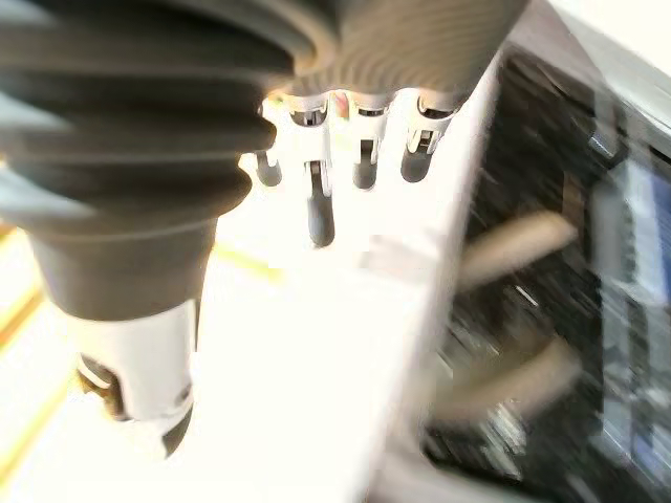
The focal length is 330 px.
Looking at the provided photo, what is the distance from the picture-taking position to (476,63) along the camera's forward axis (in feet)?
0.249

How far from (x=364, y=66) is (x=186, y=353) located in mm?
74

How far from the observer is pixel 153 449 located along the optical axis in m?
0.085

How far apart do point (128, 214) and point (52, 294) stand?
2.4cm

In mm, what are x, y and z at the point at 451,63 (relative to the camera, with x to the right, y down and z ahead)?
(29, -45, 74)

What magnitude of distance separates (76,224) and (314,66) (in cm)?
5.0

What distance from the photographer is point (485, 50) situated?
0.072 m

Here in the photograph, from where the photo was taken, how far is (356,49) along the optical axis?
0.065 m

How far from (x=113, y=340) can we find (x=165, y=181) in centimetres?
3.4

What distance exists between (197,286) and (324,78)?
53mm

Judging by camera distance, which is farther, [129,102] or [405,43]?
[405,43]

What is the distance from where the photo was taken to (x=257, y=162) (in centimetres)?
21.3

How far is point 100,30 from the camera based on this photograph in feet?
0.120

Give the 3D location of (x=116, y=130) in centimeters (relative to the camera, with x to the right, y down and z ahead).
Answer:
(-2.7, -1.8, 4.5)

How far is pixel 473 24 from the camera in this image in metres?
0.063

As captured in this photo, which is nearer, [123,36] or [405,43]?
[123,36]

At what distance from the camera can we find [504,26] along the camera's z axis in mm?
67

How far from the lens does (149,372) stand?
0.236 feet

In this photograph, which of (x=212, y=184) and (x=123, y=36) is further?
(x=212, y=184)

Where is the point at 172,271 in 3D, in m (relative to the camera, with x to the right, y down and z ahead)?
(-0.027, 0.001, 0.062)
